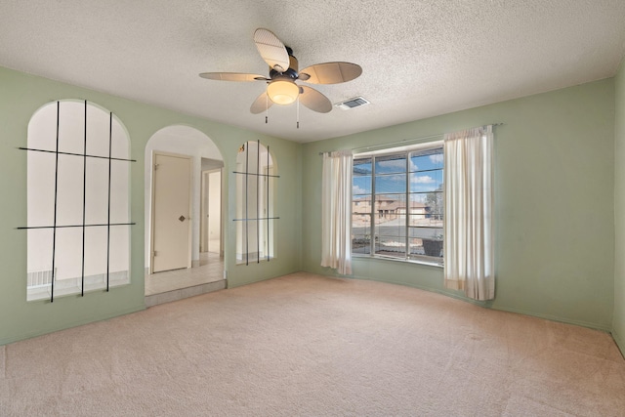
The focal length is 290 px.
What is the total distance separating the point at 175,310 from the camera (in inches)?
139

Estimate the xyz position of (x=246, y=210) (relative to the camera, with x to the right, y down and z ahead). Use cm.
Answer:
(-124, 4, 545)

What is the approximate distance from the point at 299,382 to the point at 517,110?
3.72 m

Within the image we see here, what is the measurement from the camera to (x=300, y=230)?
18.9 feet

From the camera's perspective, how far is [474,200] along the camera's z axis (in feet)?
11.8

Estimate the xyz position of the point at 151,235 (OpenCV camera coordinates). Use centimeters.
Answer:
(-283, 48, 509)

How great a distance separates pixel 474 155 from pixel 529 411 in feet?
9.07

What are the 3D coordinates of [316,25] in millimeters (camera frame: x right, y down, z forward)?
(31, -1304, 2062)

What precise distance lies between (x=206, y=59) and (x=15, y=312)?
2.95 metres

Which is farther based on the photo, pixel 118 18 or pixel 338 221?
pixel 338 221

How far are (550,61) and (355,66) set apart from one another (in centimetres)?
194

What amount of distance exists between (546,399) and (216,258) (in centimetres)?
598

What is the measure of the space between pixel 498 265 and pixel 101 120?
5777mm

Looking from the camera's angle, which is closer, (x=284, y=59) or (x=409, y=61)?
(x=284, y=59)

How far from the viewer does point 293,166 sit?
5664 mm

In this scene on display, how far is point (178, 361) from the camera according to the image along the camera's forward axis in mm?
2330

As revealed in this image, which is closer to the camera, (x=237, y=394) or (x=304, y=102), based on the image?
(x=237, y=394)

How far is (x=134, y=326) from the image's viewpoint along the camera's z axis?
3.03 m

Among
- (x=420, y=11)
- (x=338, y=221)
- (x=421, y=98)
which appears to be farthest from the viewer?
(x=338, y=221)

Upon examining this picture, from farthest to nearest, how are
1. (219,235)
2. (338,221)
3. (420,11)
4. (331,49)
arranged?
1. (219,235)
2. (338,221)
3. (331,49)
4. (420,11)

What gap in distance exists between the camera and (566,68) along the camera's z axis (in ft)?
8.85

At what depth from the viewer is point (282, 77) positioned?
221cm

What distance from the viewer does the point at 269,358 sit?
238 centimetres
